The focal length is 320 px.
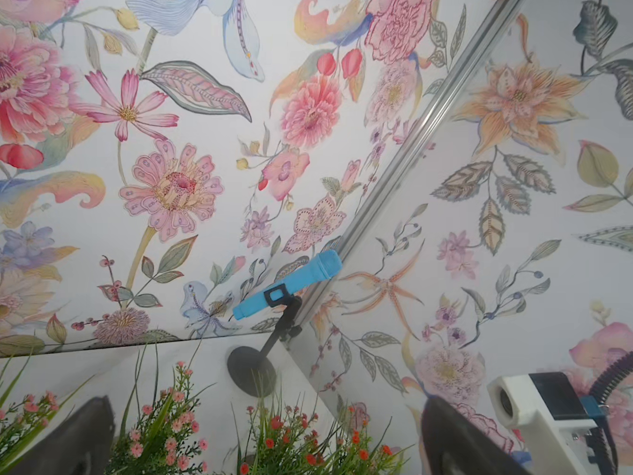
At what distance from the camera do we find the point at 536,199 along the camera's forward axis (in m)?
0.654

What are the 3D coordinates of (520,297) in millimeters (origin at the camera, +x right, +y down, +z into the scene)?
(364, 102, 645)

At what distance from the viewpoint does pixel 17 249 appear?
0.330 metres

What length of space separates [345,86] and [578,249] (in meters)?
0.472

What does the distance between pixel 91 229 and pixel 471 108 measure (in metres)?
0.758

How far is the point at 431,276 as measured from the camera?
732 mm

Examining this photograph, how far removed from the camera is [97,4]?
0.278 meters

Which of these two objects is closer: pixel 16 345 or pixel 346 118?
pixel 16 345

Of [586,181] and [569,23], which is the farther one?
[569,23]

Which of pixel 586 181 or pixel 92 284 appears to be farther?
pixel 586 181

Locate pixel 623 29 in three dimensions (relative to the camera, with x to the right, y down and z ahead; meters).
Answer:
(0.511, -0.330, 0.626)

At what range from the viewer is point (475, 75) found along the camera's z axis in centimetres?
74.3

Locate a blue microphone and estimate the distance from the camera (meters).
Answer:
(290, 282), 0.591 meters

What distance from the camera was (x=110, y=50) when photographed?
303 millimetres

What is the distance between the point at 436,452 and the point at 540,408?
0.195m

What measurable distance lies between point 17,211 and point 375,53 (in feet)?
1.879

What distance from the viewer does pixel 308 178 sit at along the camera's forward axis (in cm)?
61.5

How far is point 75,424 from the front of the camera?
0.237 ft
